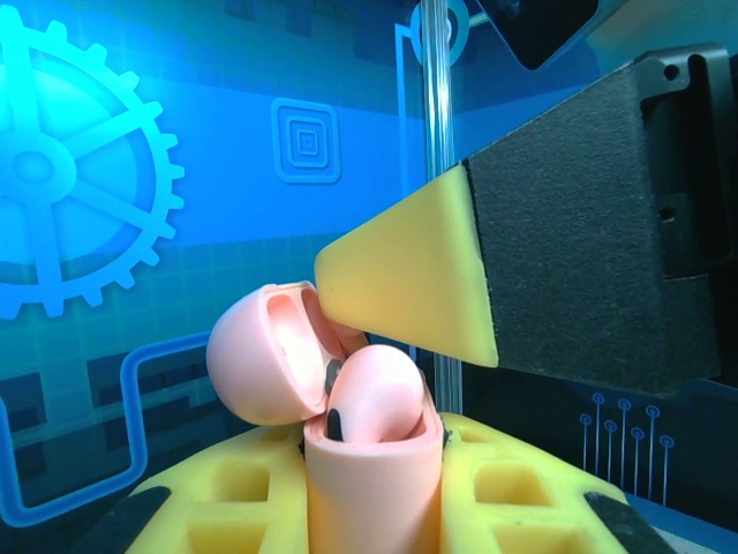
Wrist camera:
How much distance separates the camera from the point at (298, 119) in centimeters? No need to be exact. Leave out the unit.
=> 63
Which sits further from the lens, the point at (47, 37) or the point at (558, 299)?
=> point at (47, 37)
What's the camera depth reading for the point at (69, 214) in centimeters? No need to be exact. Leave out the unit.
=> 45
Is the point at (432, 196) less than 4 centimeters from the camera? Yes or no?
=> no
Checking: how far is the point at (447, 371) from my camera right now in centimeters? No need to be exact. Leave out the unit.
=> 86
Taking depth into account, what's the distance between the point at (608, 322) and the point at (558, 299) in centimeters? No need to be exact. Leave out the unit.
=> 1
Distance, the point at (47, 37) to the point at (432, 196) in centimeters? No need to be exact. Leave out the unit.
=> 53
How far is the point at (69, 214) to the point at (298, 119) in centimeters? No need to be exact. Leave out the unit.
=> 32
